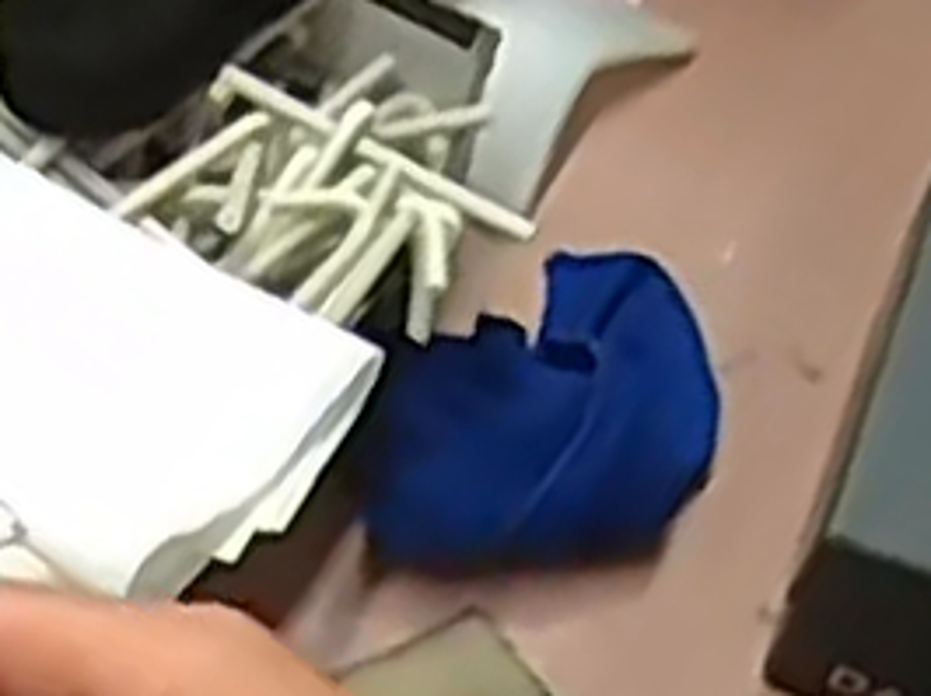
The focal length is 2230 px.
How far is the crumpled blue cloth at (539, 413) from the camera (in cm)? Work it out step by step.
Edges: (363, 427), (720, 427)
True size: about 11.6 cm
Size in pixels = 720 - 363 = 357 px
Depth = focal length * true size / size in pixels = 2230 * 11.6 / 357 = 72.5 cm
